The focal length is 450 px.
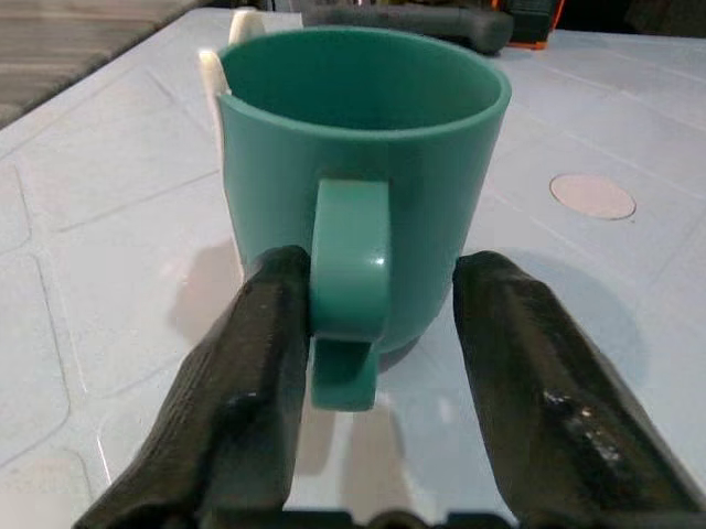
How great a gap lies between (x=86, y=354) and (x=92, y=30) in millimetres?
429

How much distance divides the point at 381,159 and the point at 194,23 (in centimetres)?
51.2

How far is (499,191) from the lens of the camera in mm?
258

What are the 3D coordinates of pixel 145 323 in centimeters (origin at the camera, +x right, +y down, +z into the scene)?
(-8.1, 2.4, 17.3)

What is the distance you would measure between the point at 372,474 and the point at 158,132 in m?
0.26

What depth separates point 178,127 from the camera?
30.1 centimetres

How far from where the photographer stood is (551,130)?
324 mm

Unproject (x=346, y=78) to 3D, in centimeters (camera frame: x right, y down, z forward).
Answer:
(-0.3, -6.7, 16.5)

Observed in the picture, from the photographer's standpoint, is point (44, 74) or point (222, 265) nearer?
point (222, 265)

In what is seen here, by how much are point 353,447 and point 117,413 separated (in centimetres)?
7.7

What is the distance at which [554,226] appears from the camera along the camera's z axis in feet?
0.77

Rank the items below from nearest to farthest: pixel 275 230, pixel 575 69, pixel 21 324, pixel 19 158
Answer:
pixel 275 230, pixel 21 324, pixel 19 158, pixel 575 69

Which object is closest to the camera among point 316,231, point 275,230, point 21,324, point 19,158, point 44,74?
point 316,231

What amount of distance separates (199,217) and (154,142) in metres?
0.09

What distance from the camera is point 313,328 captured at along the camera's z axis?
8.4 centimetres

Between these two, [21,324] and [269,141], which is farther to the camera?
[21,324]

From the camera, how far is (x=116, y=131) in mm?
294

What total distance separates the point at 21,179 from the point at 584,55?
503 mm

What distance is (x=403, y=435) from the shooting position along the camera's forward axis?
0.469 feet

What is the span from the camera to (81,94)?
1.112 ft

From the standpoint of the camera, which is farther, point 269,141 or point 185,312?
point 185,312

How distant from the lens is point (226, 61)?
5.15 inches

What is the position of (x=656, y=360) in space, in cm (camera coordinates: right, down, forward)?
(11.5, 3.8, 17.1)
